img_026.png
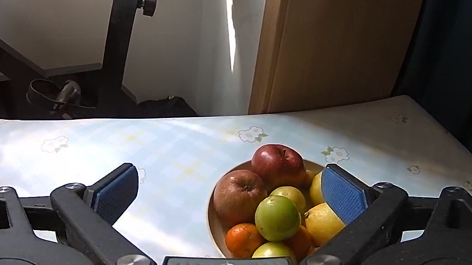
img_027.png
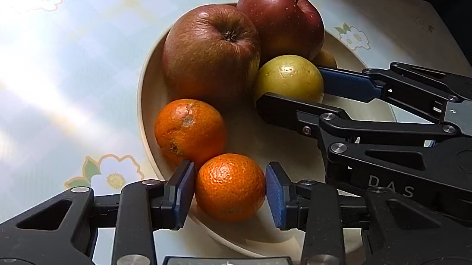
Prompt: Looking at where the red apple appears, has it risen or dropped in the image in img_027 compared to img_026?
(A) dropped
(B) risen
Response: (B) risen

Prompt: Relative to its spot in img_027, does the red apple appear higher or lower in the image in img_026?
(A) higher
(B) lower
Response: (B) lower

